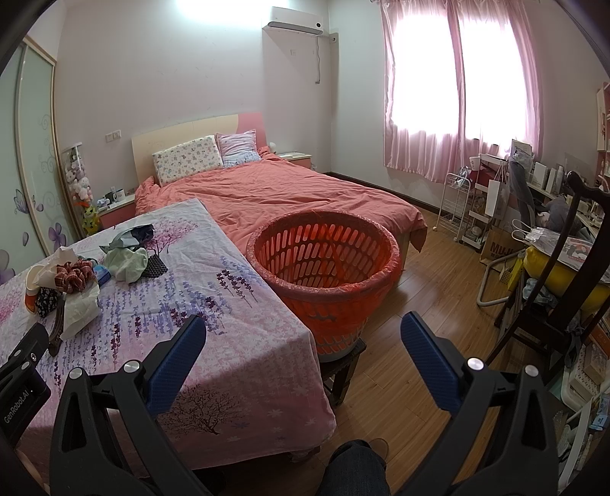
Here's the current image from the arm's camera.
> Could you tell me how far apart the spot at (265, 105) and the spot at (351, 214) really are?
I'd say 255.1 cm.
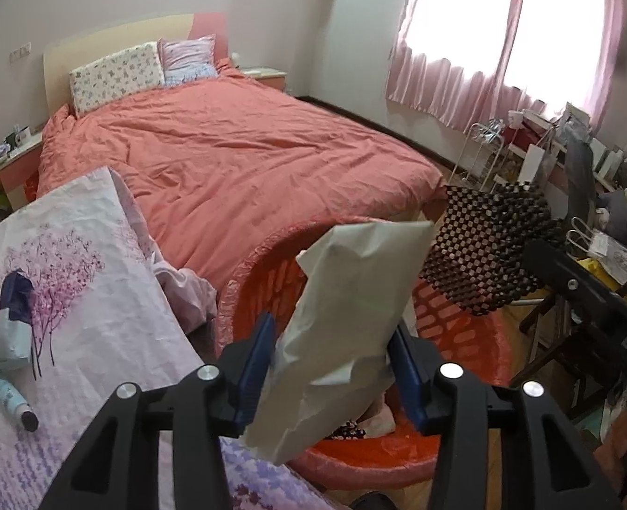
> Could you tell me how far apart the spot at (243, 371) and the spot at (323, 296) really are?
I'd say 3.5 cm.
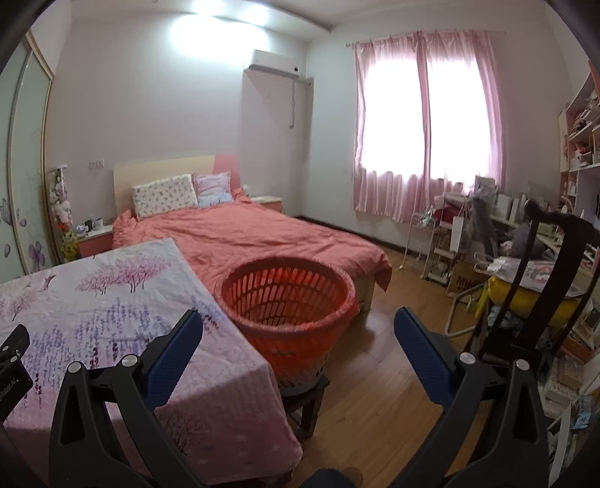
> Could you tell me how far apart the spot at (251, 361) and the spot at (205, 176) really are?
I'd say 243.1 cm.
